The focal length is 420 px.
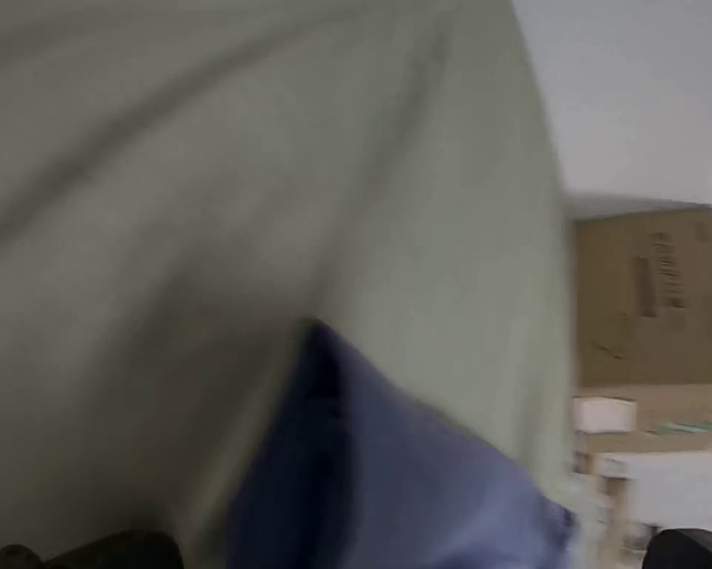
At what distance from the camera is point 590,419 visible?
3.182 ft

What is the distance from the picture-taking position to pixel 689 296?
2.796 ft

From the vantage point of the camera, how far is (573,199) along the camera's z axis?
1170mm

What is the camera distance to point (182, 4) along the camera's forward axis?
10.0 cm

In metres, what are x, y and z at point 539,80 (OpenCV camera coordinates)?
(0.436, -0.528, 0.913)

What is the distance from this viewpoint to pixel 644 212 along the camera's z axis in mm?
1089

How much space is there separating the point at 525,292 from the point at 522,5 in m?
0.745

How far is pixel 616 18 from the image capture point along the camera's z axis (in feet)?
2.336

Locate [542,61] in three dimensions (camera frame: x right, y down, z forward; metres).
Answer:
(0.429, -0.563, 0.872)

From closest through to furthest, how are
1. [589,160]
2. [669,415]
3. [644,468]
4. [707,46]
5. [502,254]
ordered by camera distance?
[502,254], [707,46], [669,415], [589,160], [644,468]

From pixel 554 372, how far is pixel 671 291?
1.702 feet

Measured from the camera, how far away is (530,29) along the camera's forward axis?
2.679ft

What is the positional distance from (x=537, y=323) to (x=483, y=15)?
1.375 ft

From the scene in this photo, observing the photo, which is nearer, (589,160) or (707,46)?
(707,46)

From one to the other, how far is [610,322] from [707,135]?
60.4cm

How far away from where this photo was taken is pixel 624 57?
0.775 m

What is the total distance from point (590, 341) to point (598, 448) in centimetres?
48.1

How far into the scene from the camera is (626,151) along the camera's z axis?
0.972m

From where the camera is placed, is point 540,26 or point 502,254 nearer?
point 502,254

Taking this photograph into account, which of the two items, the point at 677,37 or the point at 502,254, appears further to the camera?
the point at 677,37

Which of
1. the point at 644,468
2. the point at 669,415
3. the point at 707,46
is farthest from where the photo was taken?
the point at 644,468

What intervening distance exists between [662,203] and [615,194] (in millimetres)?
161

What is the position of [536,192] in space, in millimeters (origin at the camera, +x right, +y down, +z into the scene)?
(285, -156, 626)
